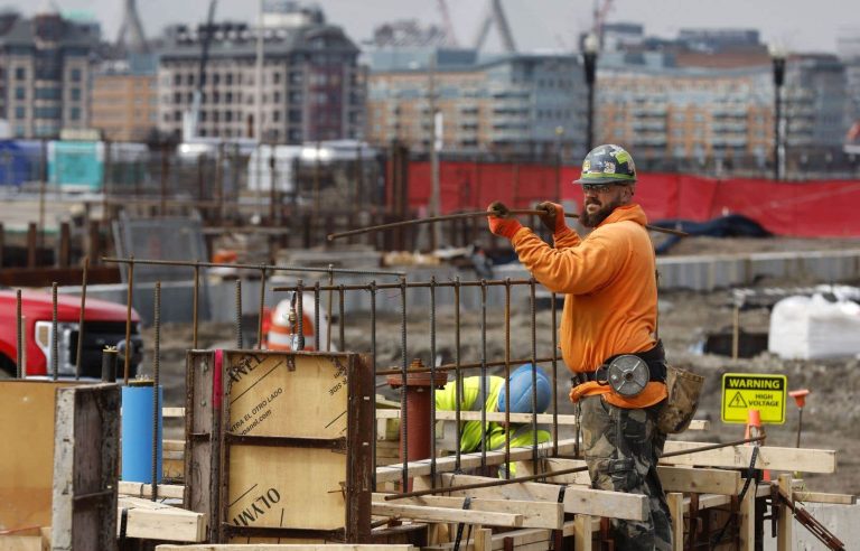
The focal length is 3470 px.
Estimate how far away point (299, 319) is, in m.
14.750
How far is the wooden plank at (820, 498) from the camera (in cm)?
1742.2
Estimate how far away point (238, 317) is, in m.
14.809
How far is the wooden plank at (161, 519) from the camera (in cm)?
1294.5
